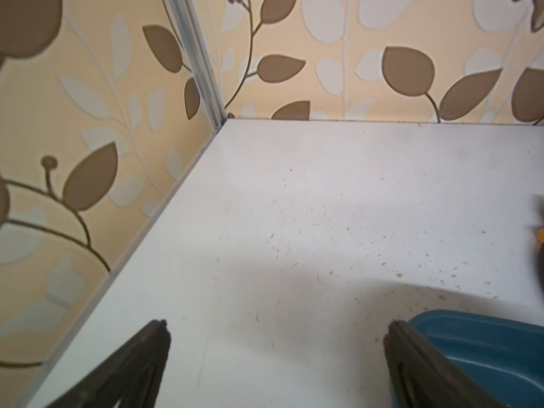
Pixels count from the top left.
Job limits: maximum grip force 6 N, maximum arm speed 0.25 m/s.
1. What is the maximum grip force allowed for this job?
The maximum grip force allowed is 6 N.
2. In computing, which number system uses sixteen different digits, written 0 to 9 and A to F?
Hexadecimal
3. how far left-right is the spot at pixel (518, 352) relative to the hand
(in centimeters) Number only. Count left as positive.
-20.5
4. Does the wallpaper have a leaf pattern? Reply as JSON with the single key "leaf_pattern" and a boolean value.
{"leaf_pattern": true}
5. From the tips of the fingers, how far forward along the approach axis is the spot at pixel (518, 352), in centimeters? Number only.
5.6
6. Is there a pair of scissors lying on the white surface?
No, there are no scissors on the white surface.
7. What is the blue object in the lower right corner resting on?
The white surface
